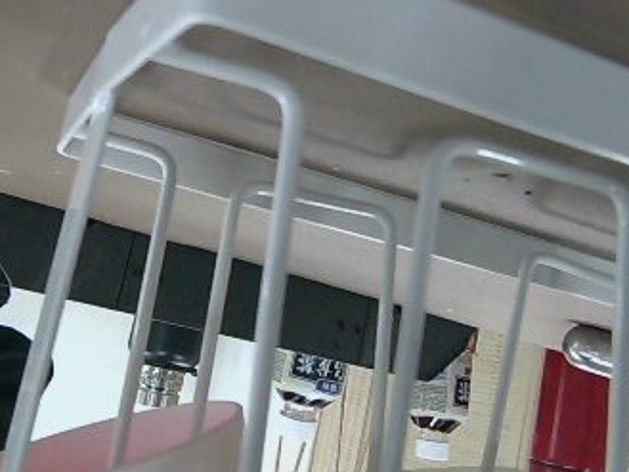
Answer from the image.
The spot at column 85, row 448 is how far from the camera? Tell me briefly. Somewhere near 216 mm.
what is distance of the spot at column 318, row 272 to the camera
Tell me briefly. 526 mm.
If I'm looking through this camera, how far away is the spot at column 364, row 346? Tell me briefly. It's roughly 625 mm from the lens.
